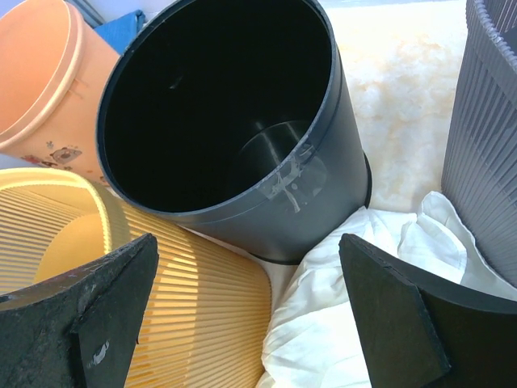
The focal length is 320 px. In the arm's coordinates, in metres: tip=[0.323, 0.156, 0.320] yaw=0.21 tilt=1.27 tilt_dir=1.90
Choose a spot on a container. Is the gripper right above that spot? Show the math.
Container: pixel (229, 137)
Where the gripper would land: (330, 286)
Offset right in the picture ≈ -0.129 m
Offset up in the picture ≈ 0.219 m
Picture right, in the arm's axes = (cos(yaw), sin(yaw)) = (cos(0.21), sin(0.21)) = (0.978, 0.208)
Picture up, in the arm's axes = (-sin(yaw), cos(yaw)) = (-0.208, 0.978)
Move = offset right × picture right + offset up × picture up = -0.129 × (0.978, 0.208) + 0.219 × (-0.208, 0.978) = (-0.172, 0.187) m
New position = tip + move = (0.323, 0.156) + (-0.172, 0.187) = (0.151, 0.343) m
Distance to move = √((-0.172)² + 0.187²) = 0.254 m
Lined up (within 0.02 m)? 0.254 ≥ 0.02, so no
